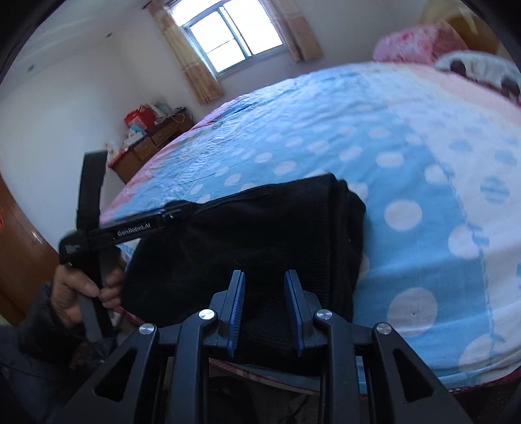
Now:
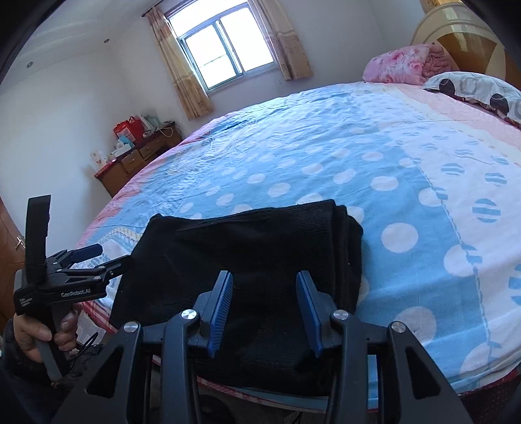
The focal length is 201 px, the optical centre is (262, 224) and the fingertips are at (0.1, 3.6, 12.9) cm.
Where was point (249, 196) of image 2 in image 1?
[256, 175]
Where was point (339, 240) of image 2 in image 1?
[336, 216]
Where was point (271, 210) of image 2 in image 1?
[272, 186]
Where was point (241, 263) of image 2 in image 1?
[246, 239]
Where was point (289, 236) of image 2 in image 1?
[287, 212]
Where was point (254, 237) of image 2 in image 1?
[255, 213]
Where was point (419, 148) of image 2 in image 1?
[427, 126]
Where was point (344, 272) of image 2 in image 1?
[341, 250]
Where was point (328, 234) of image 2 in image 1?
[325, 209]
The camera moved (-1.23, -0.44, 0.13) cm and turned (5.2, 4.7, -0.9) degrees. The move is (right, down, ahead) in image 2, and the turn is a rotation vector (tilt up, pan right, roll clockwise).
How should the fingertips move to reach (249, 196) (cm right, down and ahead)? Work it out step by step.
Same point in image 1: (256, 175)
Lens distortion: small
Corrected for the turn = (256, 175) rotated by (-5.2, -4.7, 0.9) degrees = (240, 194)
Shift in x = 240 - 249 = -9 px, too small to triangulate
Depth ≈ 27.3 cm
Right of the camera = (x - centre x) * depth / focal length = (249 - 262) * 27.3 / 201 = -1.8 cm
Down from the camera = (y - centre y) * depth / focal length = (196 - 224) * 27.3 / 201 = -3.8 cm
From the fingertips = (right, down, depth) - fingertips = (-1.8, -3.8, 27.3) - (0.1, 3.6, 12.9) = (-1.9, -7.4, 14.4) cm
If I closed now, would that point be between the fingertips? no
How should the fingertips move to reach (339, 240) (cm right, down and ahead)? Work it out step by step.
Same point in image 1: (336, 216)
Lens distortion: small
Corrected for the turn = (336, 216) rotated by (-5.2, -4.7, 0.9) degrees = (318, 235)
Shift in x = 318 - 339 = -21 px
Pixels from centre = 318 - 262 = 56 px
Depth = (focal length * move right - pixels from centre * move ahead) / shift = (201 * (-1.23) - 56 * 0.13) / (-21) = (-247.23 - 7.28) / (-21) = -254.51 / (-21) = 12.1 cm
Right of the camera ≈ 4.9 cm
Down from the camera ≈ 1.0 cm
From the fingertips = (right, down, depth) - fingertips = (4.9, 1.0, 12.1) - (0.1, 3.6, 12.9) = (4.8, -2.6, -0.8) cm
If I closed now, would that point be between the fingertips? no
